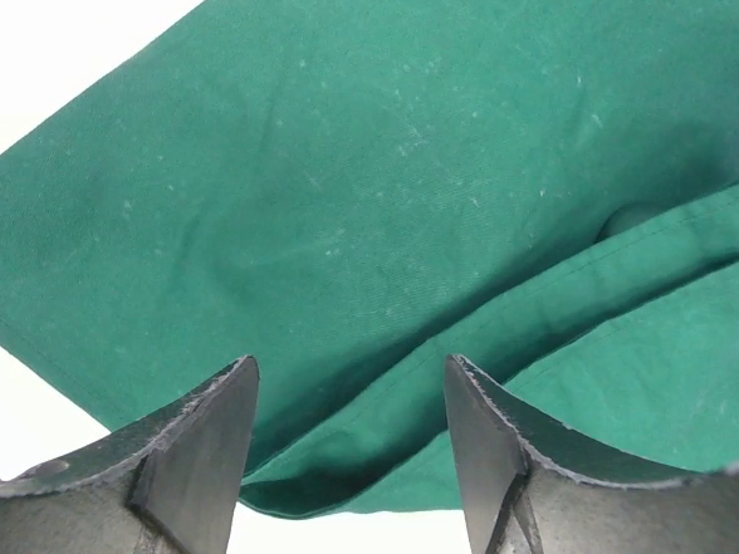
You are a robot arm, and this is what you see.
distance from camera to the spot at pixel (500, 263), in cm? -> 25.2 centimeters
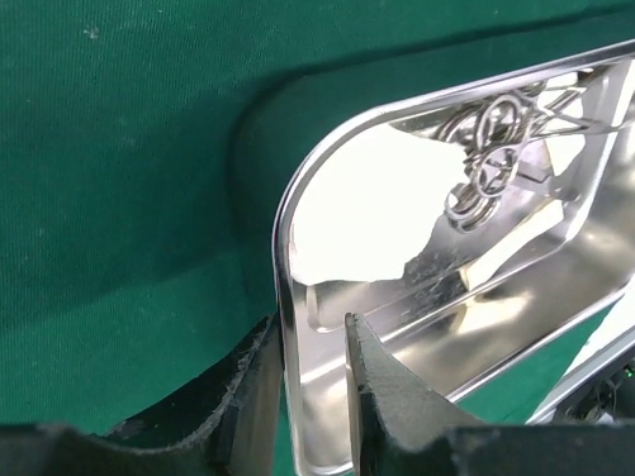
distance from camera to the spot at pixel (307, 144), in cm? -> 11.3 centimeters
